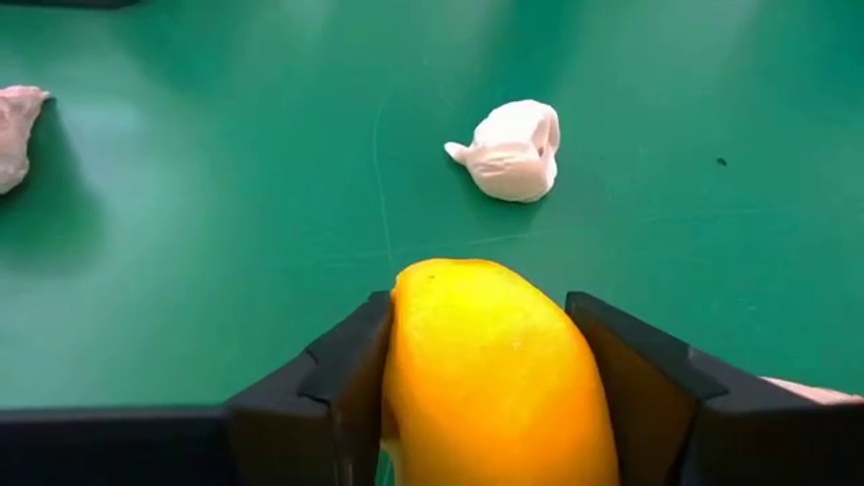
(1) Which is the closer of the two, the garlic bulb or the lemon?
Solution: lemon
(2) Is the garlic bulb's width under 0.86 inches?
Solution: no
